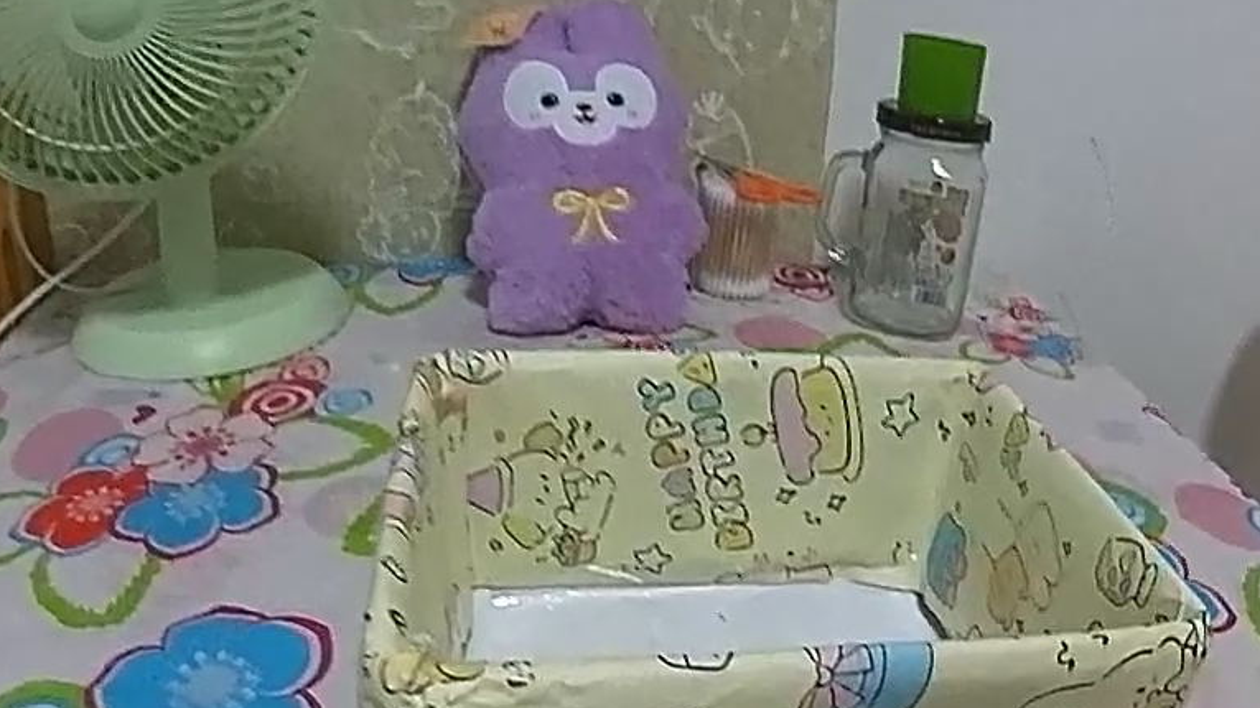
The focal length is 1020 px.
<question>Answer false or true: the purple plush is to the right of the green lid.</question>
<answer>false</answer>
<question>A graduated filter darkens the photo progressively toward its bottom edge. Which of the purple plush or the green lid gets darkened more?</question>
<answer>the purple plush</answer>
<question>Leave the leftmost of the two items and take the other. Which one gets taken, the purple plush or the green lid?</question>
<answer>the green lid</answer>
